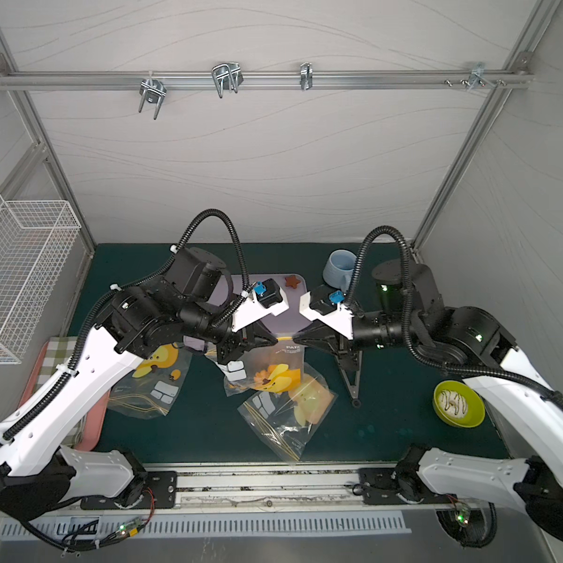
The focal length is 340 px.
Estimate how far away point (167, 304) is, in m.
0.466
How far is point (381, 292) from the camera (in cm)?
46.1
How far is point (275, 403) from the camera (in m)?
0.874
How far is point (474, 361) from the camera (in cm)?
40.1
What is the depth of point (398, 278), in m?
0.441
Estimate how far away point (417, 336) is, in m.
0.446
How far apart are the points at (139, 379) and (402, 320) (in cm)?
69.0
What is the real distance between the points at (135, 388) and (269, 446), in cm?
36.1
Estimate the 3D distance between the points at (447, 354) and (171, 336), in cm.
33.9
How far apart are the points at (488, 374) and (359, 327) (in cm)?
16.3
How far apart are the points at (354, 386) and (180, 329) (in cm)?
62.7
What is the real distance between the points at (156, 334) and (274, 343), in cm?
24.0
